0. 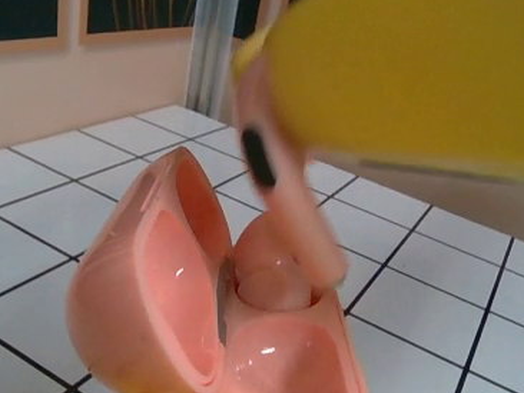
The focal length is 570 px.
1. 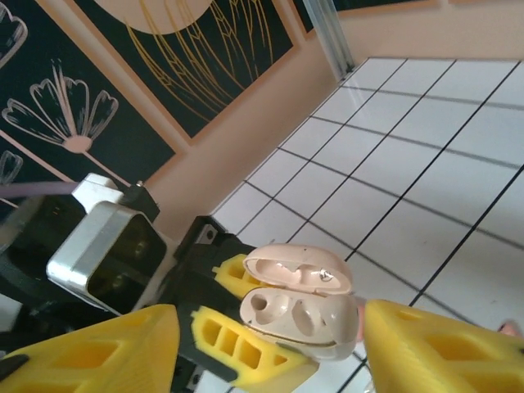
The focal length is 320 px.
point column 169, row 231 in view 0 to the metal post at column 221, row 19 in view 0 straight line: 791mm
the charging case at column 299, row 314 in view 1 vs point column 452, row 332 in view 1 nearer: point column 452, row 332 in view 1
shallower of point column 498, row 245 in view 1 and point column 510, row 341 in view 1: point column 510, row 341 in view 1
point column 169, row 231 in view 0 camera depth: 79mm
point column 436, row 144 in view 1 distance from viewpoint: 478mm
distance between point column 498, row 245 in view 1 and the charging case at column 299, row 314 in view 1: 318mm
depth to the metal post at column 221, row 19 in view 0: 825mm
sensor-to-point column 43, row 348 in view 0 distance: 353mm
